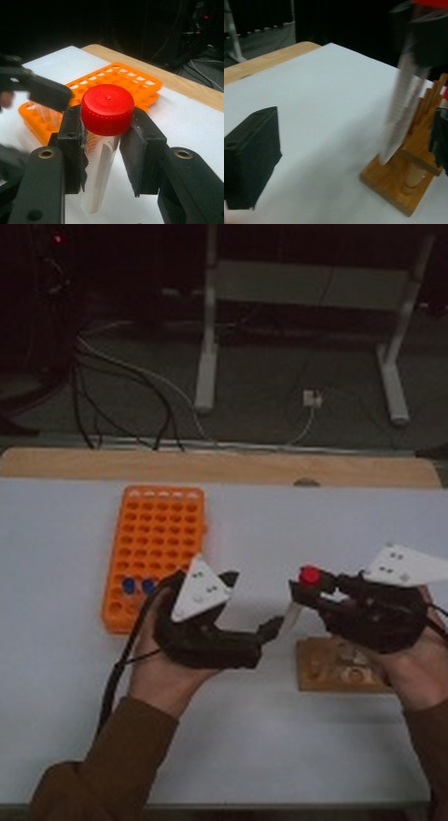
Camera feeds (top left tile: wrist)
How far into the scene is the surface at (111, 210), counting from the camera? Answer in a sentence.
I'd say 25.2 cm.
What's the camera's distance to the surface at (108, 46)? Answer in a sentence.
That's 172.4 cm.
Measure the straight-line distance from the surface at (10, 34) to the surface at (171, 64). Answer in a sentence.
It comes to 121.2 cm.
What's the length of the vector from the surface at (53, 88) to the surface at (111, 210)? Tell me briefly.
Close to 17.1 cm.
